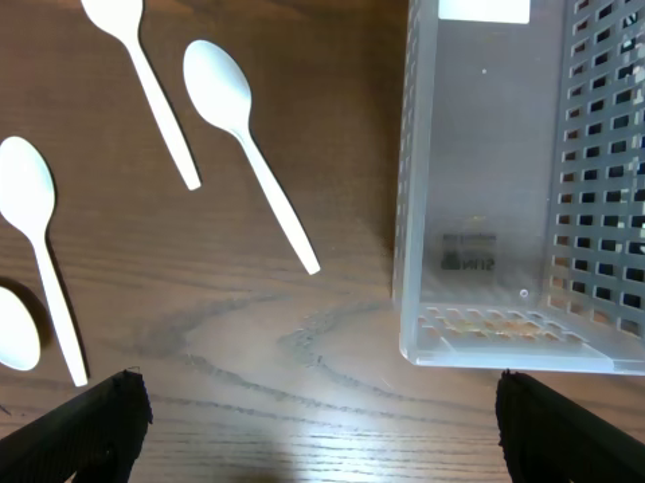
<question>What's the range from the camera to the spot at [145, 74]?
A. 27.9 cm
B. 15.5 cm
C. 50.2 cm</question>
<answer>A.</answer>
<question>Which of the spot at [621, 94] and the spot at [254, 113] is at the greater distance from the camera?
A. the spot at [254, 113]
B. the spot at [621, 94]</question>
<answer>A.</answer>
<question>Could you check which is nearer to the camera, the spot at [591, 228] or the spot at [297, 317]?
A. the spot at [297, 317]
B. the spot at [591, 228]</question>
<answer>B.</answer>
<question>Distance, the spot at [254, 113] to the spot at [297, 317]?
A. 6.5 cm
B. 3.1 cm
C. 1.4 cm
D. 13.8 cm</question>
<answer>D.</answer>
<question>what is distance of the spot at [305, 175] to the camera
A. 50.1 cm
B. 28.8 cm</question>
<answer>B.</answer>
